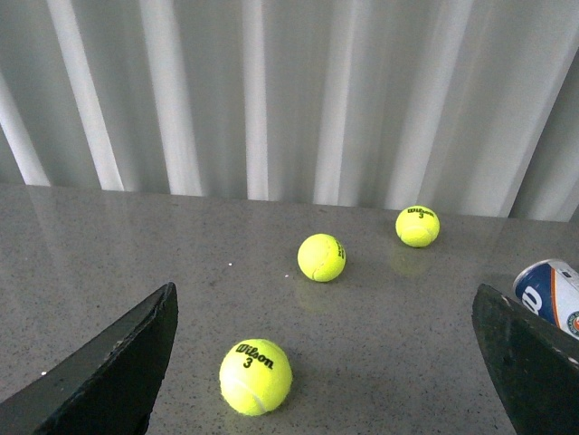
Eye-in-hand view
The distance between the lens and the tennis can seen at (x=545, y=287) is 410mm.
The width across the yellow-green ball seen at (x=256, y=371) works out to 66mm.
